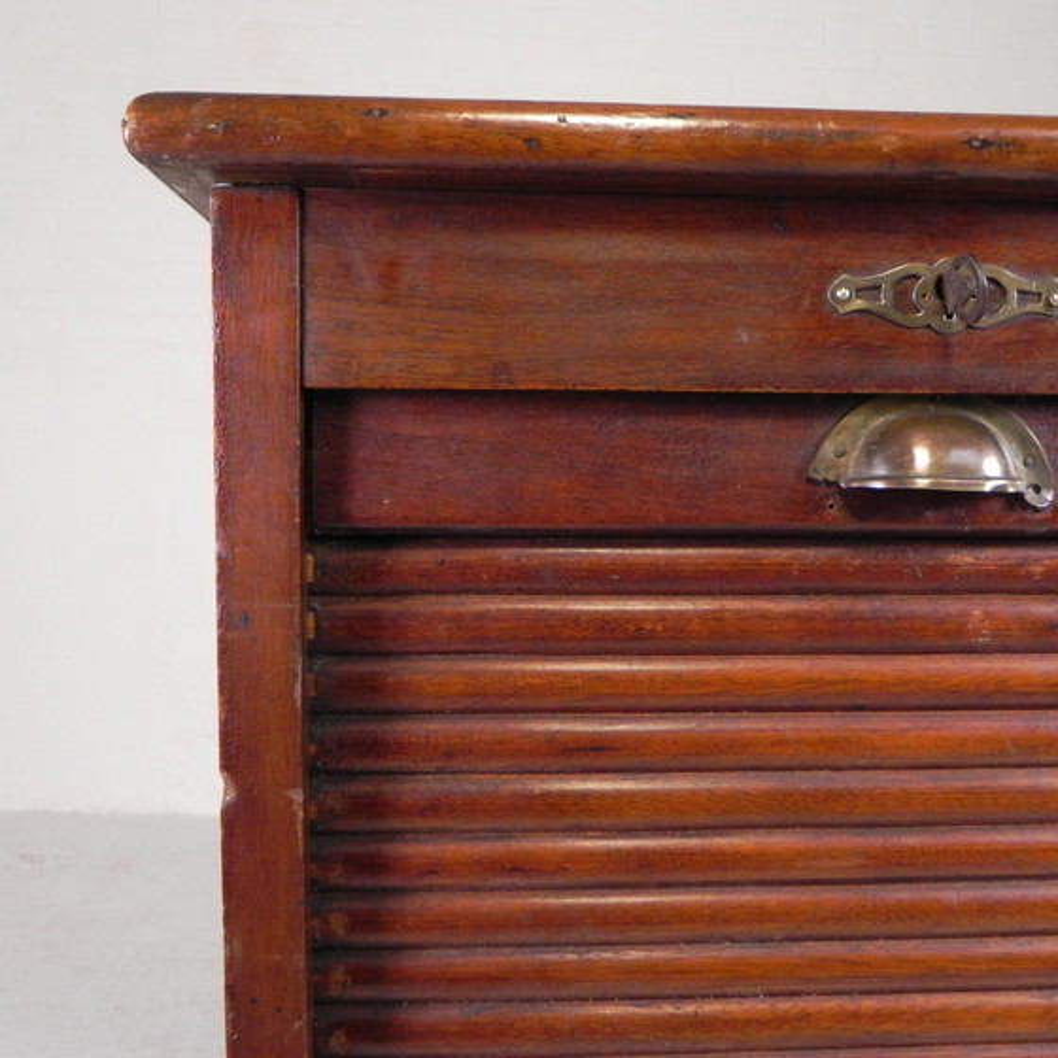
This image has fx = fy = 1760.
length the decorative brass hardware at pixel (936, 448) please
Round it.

0.08 m.

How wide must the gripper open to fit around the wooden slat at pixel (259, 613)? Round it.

0.03 m.

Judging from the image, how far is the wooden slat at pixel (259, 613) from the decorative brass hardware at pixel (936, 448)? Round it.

0.25 m.

